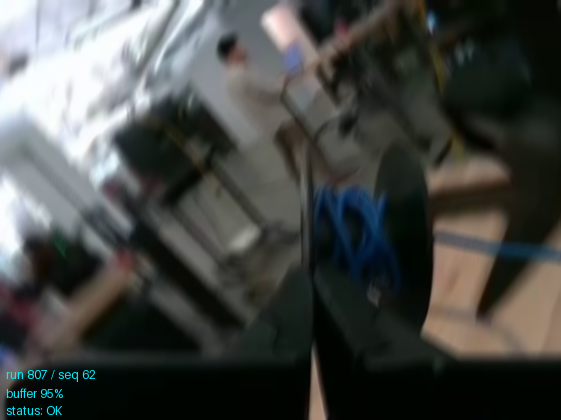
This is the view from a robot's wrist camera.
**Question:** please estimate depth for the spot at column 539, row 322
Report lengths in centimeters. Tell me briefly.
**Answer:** The spot at column 539, row 322 sits 45cm from the camera.

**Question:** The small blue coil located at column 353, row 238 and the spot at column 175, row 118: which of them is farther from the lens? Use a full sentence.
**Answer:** Of the small blue coil located at column 353, row 238 and the spot at column 175, row 118, the one with the larger depth is the spot at column 175, row 118.

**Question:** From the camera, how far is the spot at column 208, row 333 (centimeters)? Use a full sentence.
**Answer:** The z-distance from the camera to the spot at column 208, row 333 is 266cm.

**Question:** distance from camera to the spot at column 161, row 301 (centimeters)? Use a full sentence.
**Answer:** The image puts the spot at column 161, row 301 at a depth of 270cm.

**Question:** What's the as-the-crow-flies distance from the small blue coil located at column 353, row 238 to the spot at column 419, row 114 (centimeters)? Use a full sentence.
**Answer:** The Euclidean distance from the small blue coil located at column 353, row 238 to the spot at column 419, row 114 measures 328cm.

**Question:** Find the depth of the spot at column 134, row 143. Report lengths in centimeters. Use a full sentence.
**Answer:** From the viewpoint of this photo, the spot at column 134, row 143 is 258cm away.

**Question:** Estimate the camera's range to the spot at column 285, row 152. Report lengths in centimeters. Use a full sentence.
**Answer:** The camera is separated from the spot at column 285, row 152 by 340cm.

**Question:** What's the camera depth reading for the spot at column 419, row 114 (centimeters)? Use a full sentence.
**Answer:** From the viewpoint of this photo, the spot at column 419, row 114 is 311cm away.

